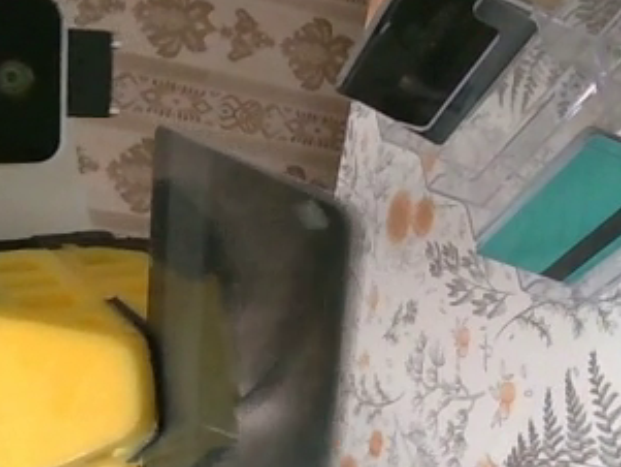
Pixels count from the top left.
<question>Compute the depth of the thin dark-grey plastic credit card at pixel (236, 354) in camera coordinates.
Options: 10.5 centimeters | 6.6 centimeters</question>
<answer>10.5 centimeters</answer>
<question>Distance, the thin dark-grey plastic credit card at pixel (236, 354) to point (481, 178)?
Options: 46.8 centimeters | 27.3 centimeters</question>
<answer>27.3 centimeters</answer>
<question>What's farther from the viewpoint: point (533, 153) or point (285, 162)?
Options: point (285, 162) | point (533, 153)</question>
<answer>point (285, 162)</answer>
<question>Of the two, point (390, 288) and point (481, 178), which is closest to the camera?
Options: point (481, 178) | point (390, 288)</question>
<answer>point (481, 178)</answer>
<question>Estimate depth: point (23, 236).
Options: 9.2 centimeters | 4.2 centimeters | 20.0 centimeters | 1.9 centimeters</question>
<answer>20.0 centimeters</answer>
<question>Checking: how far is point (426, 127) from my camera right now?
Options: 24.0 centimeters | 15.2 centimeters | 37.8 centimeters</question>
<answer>37.8 centimeters</answer>
